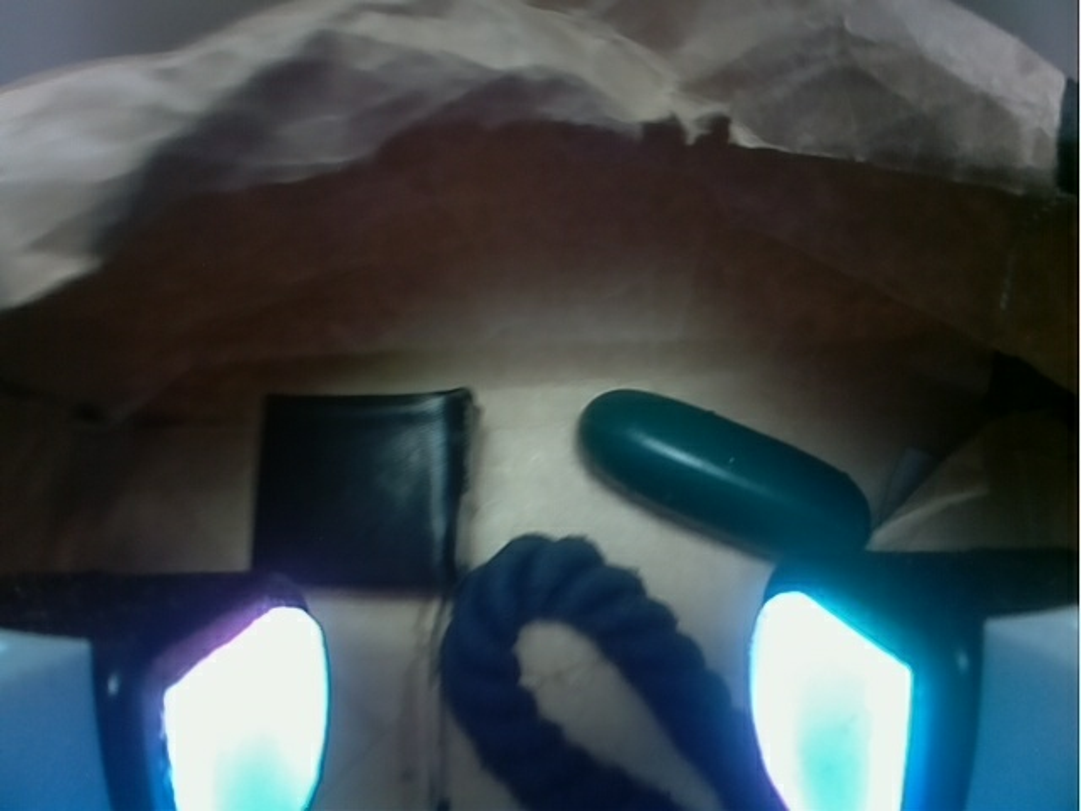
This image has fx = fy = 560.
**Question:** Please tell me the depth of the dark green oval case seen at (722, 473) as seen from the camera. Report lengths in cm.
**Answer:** 12.7 centimetres.

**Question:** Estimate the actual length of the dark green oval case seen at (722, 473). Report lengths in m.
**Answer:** 0.072 metres.

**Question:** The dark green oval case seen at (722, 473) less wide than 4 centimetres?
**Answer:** Yes.

